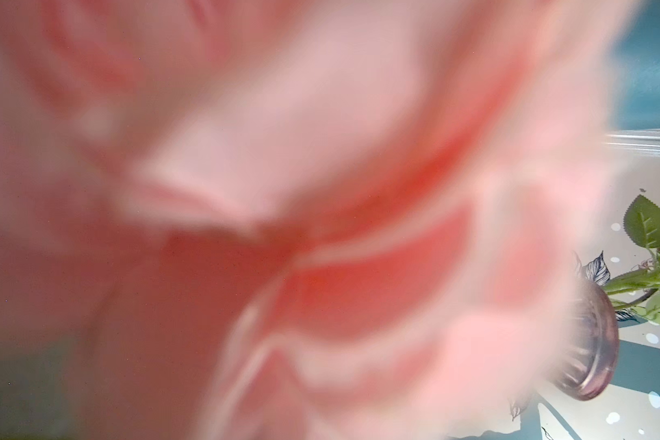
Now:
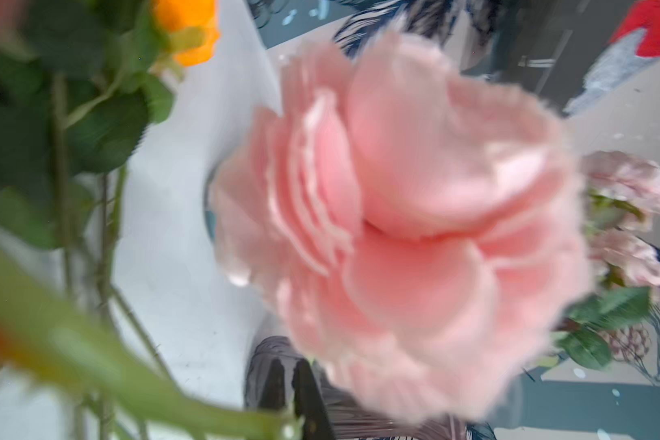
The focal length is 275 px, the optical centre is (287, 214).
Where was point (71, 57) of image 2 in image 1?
out of view
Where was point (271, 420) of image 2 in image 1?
moved
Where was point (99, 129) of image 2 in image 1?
out of view
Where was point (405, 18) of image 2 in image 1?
out of view
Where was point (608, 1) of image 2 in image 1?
out of view
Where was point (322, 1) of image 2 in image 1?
out of view
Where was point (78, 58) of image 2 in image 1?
out of view
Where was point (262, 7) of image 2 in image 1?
out of view
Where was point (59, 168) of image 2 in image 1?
out of view
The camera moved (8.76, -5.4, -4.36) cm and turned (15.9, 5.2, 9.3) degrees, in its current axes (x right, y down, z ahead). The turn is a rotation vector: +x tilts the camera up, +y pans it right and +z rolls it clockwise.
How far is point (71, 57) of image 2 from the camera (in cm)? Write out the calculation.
In image 1: out of view, so can't triangulate
Depth ≈ 11.9 cm
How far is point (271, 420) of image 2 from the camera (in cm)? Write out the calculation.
In image 1: it moved, so can't triangulate
Depth ≈ 6.6 cm
